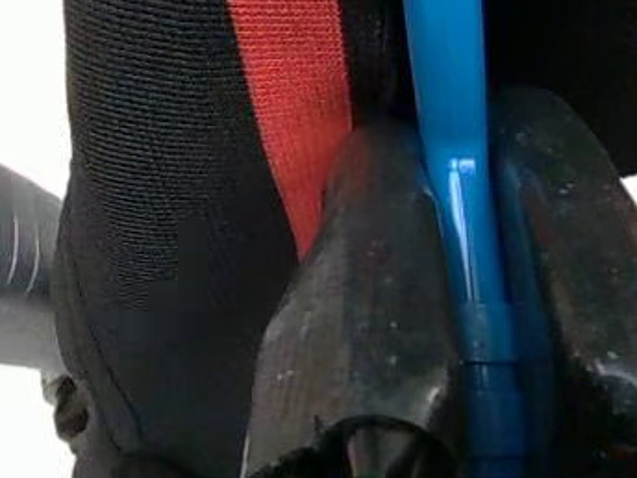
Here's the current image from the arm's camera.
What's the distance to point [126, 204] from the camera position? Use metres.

About 0.113 metres

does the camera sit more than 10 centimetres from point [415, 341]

Nope

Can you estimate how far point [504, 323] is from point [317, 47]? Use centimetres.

About 3.9 centimetres

